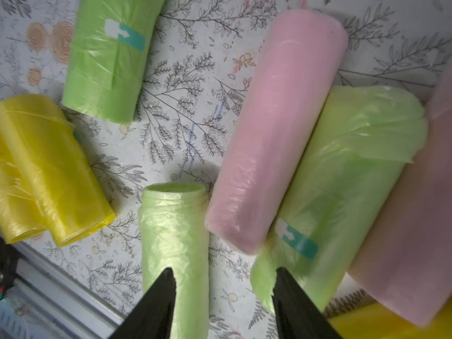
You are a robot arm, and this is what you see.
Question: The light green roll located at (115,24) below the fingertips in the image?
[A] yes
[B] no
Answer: [B] no

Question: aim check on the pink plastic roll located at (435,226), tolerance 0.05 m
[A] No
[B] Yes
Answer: [A] No

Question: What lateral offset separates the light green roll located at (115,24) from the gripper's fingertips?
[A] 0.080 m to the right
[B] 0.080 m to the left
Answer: [B] 0.080 m to the left

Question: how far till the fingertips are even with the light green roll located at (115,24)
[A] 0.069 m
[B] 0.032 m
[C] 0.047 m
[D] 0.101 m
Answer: [D] 0.101 m

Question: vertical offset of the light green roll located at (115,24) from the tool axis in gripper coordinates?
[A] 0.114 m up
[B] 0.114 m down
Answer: [A] 0.114 m up

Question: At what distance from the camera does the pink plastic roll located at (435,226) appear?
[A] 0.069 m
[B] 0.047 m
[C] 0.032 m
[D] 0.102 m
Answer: [D] 0.102 m

